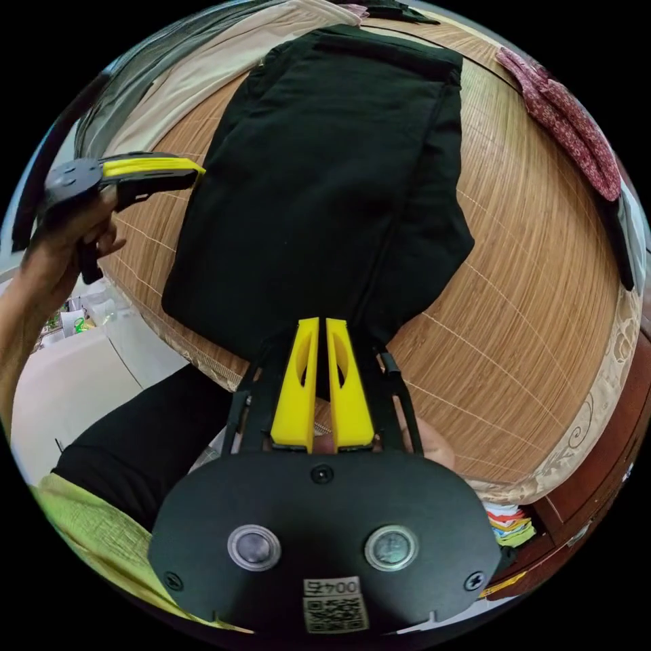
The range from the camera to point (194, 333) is 18.4 cm.
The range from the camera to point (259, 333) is 15.7 cm.
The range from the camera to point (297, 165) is 11.9 cm.
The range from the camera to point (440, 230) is 11.1 cm.
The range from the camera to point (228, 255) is 14.5 cm.
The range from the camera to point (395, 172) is 10.4 cm.
